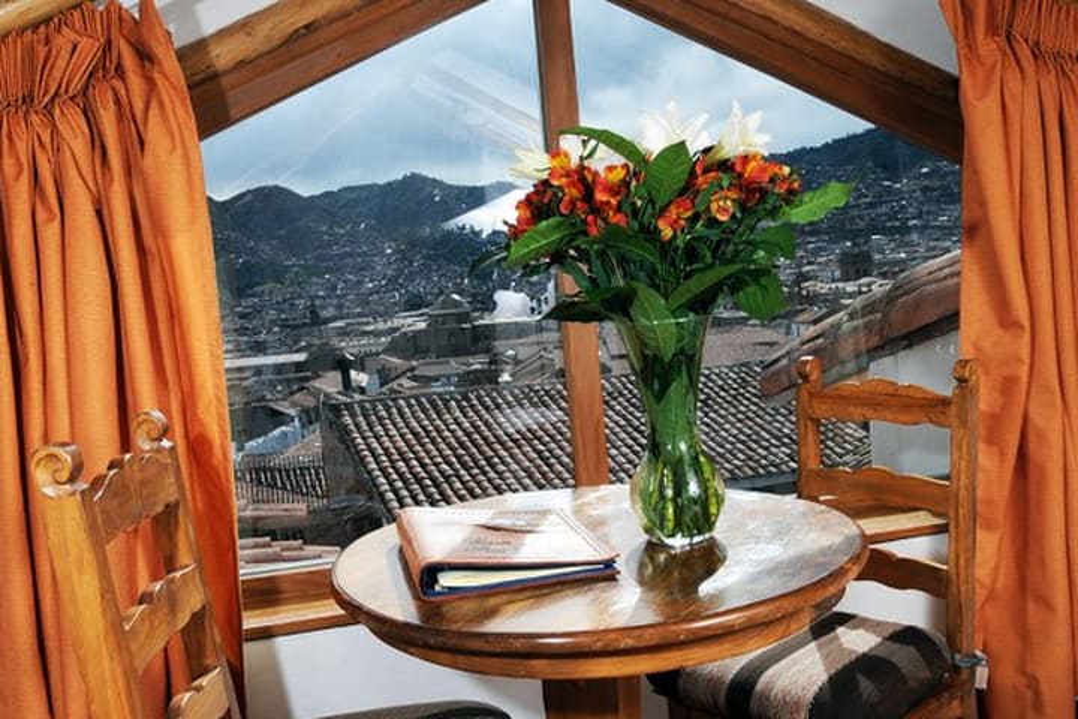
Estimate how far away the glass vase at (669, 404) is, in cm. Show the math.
Endpoints: (662, 320), (683, 547)
Real size ~ 36.8 cm
Size in the image = sqrt((683 - 662)**2 + (547 - 320)**2) = 228 px
Focal length ~ 1130 px
Distance from the camera = focal length * real size / size in the image = 1130 * 36.8 / 228 = 182.4 cm
